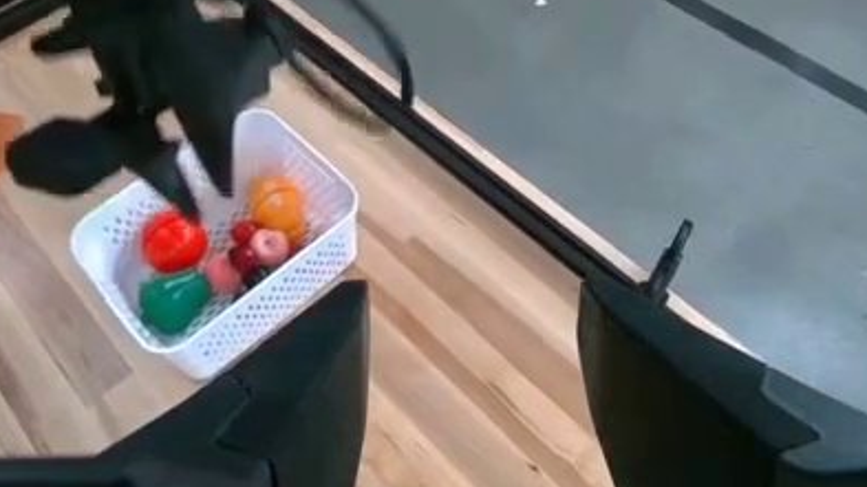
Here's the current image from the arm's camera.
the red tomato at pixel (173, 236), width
5.2 cm, roughly.
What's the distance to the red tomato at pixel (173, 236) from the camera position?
That's 59.3 cm.
